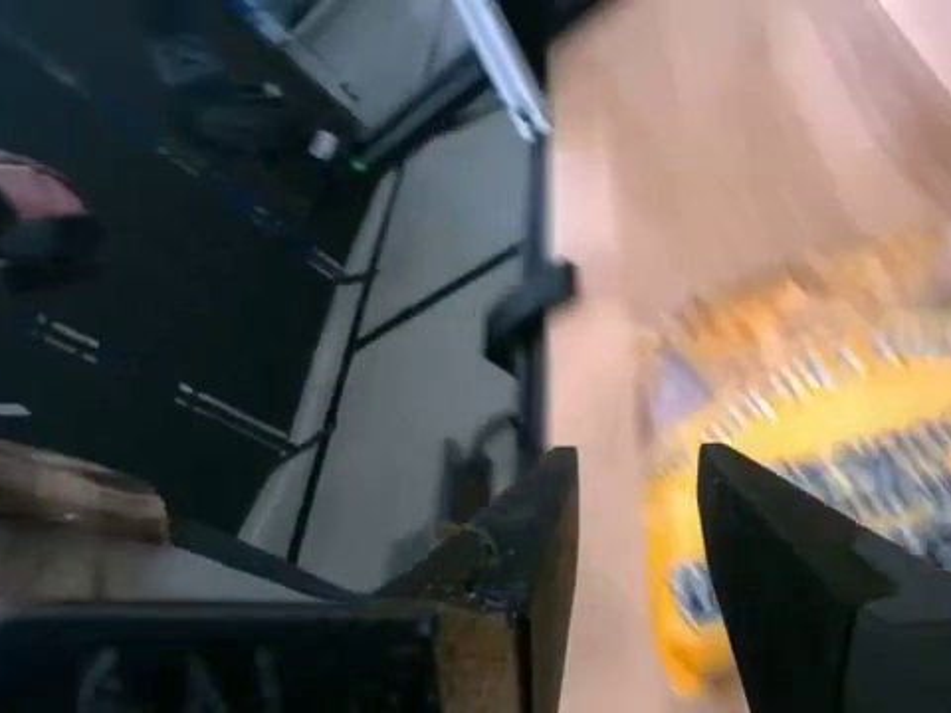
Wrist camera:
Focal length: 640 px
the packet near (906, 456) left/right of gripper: right
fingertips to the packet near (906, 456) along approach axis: 1.2 inches
